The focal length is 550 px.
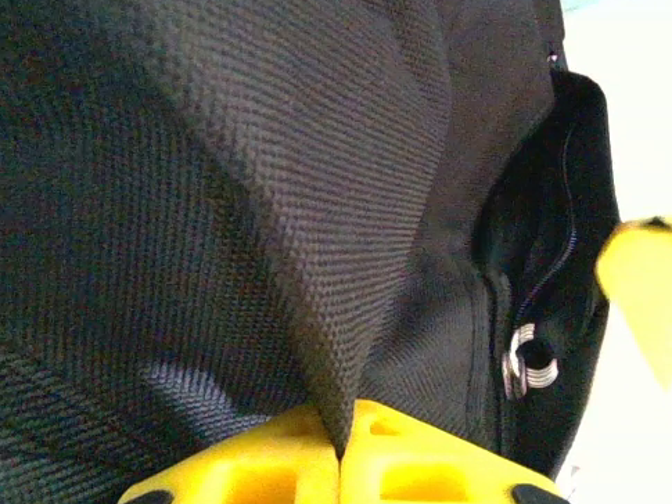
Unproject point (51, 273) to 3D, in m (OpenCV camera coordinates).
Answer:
(-0.038, 0.003, 0.073)

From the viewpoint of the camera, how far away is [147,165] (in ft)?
0.223

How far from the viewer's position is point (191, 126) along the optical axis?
6.3 cm

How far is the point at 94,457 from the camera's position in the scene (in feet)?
0.264

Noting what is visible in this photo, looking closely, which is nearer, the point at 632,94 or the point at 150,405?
the point at 150,405

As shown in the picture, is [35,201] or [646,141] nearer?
[35,201]

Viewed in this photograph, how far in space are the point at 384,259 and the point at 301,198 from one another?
0.089 ft

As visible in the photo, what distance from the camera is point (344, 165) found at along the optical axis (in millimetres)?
86

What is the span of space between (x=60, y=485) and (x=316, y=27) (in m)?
0.075

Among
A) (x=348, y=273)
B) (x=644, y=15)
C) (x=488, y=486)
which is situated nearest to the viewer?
(x=488, y=486)

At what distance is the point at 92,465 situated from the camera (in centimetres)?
8.1

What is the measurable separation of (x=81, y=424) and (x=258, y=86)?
54 millimetres

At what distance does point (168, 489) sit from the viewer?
0.215ft

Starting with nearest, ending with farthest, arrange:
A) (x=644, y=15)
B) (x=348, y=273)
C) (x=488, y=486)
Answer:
(x=488, y=486)
(x=348, y=273)
(x=644, y=15)

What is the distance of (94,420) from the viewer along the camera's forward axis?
7.9 cm

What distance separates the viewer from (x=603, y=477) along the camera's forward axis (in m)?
0.697

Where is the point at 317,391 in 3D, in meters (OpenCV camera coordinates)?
(-0.003, 0.021, 0.082)

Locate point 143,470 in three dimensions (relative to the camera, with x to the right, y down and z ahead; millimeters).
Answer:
(-30, 34, 85)

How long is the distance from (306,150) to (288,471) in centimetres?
4.3

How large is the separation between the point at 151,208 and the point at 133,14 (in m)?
0.025

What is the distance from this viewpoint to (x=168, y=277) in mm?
76

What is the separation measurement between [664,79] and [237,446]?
744 millimetres
